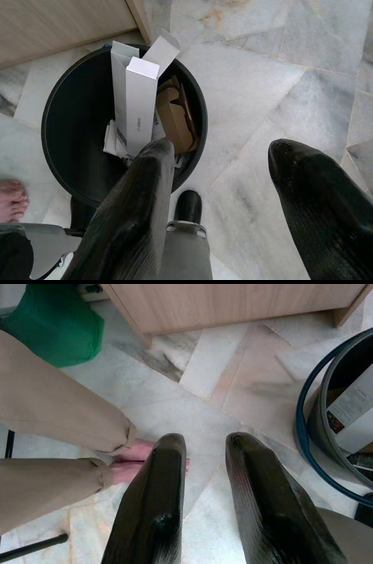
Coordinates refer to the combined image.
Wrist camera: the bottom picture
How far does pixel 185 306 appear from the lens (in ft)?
1.853

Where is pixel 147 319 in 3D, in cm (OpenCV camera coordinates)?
(-10.6, -27.1, 61.1)

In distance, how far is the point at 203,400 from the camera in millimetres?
705

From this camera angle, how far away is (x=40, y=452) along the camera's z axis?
0.784m

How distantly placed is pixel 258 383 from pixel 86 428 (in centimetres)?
48.8

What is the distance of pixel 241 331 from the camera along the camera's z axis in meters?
0.719

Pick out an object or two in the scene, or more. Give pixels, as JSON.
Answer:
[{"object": "bin", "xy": [315, 395]}, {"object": "green bag", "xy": [53, 325]}]

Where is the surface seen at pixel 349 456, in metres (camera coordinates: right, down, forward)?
(0.367, 0.074, 0.538)

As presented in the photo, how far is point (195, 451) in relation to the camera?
68.3cm

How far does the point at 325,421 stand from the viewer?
36.7 cm

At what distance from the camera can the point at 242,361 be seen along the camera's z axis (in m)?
0.705

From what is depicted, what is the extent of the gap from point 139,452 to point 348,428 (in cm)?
49.2

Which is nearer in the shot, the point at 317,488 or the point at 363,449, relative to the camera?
the point at 363,449

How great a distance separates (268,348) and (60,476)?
629 millimetres

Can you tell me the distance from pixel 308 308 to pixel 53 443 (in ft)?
2.792

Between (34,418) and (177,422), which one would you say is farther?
(177,422)

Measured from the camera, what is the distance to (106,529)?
69.7 cm

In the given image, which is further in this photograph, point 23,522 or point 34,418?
point 23,522
